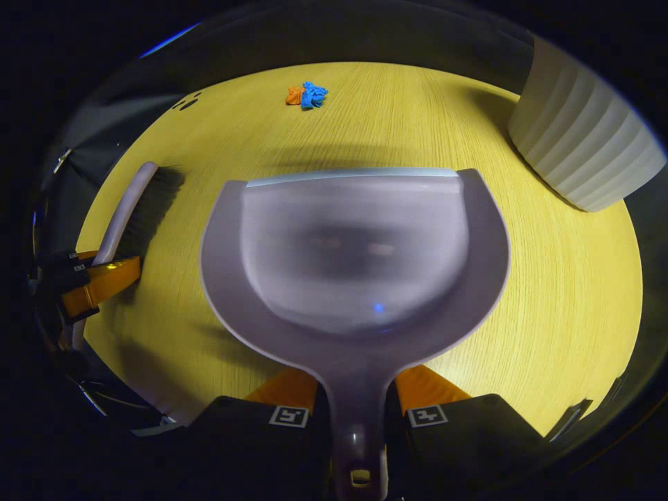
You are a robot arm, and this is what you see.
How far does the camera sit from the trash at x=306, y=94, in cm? It's 21.5 centimetres away.
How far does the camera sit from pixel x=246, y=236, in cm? It's 16.2 centimetres away.
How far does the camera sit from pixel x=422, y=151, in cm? It's 18.3 centimetres away.
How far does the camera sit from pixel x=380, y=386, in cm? It's 8.6 centimetres away.
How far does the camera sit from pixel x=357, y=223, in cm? It's 15.2 centimetres away.
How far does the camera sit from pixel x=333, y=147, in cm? It's 19.7 centimetres away.
